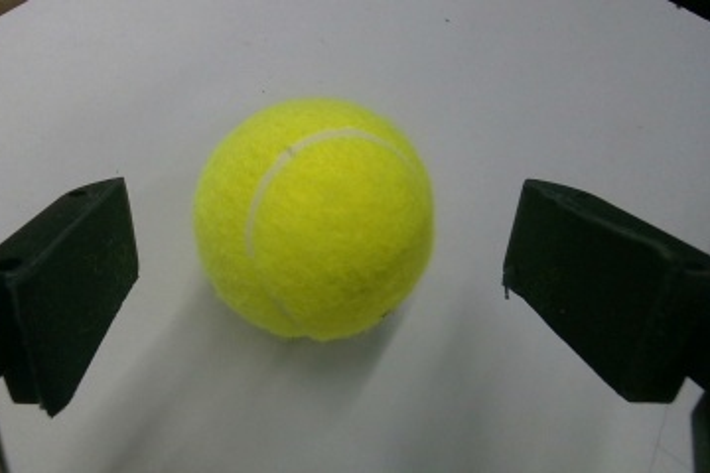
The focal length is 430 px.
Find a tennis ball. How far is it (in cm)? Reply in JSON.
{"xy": [314, 219], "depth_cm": 9.0}
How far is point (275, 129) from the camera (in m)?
0.10
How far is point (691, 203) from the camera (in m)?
0.19
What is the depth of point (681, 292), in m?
0.06
